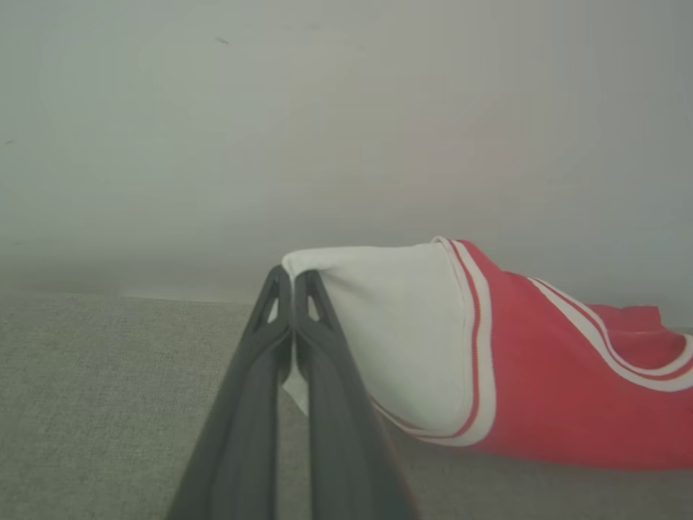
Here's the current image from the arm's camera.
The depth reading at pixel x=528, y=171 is 38.9 centimetres.
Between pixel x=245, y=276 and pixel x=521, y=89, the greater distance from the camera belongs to pixel x=245, y=276.
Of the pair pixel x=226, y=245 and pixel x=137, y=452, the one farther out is pixel x=226, y=245.
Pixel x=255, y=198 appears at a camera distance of 38.2 centimetres.
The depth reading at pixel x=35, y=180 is 34.6 centimetres.
